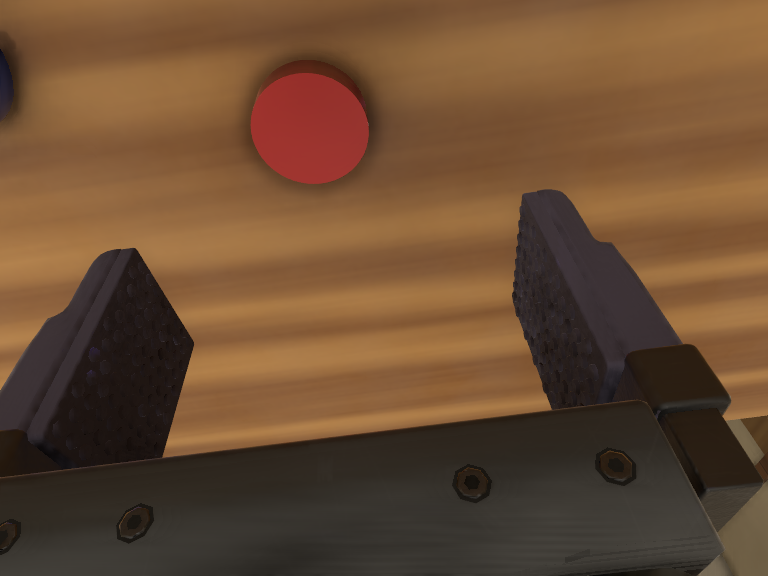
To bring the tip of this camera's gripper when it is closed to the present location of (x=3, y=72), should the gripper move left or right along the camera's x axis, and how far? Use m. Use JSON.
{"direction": "left", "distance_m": 0.109}

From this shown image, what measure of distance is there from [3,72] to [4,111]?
0.044ft

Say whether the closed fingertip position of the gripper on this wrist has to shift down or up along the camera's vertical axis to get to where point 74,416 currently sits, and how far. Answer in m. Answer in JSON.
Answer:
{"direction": "down", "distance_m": 0.027}

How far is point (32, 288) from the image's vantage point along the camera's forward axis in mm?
221

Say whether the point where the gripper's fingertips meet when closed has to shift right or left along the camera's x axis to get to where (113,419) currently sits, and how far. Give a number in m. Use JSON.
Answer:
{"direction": "left", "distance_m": 0.044}

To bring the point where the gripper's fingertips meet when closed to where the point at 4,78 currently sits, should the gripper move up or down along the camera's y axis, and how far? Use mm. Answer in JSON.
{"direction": "up", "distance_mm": 64}

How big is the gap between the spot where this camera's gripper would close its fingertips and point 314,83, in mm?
67

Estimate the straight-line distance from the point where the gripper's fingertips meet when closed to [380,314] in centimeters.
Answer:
11.9

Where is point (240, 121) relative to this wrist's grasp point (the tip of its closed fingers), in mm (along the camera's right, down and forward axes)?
(-40, -57, 43)

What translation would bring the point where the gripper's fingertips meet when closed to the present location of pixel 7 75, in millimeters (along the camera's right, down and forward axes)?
(-109, -65, 25)

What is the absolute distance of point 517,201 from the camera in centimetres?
20.6

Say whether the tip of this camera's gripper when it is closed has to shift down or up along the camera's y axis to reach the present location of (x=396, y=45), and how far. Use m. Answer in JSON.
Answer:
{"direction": "up", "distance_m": 0.077}

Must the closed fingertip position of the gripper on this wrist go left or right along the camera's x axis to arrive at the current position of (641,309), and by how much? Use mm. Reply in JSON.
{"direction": "right", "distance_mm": 57}

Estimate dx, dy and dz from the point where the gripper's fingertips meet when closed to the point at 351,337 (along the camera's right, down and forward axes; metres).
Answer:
(-0.006, 0.030, 0.129)

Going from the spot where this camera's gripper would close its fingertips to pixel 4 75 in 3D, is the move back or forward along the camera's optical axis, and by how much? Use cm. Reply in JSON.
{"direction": "forward", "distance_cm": 2.3}

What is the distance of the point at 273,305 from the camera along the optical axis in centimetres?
23.9

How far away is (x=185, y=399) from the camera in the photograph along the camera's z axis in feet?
0.944

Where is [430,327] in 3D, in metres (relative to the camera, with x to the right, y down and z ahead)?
(0.025, 0.021, 0.258)
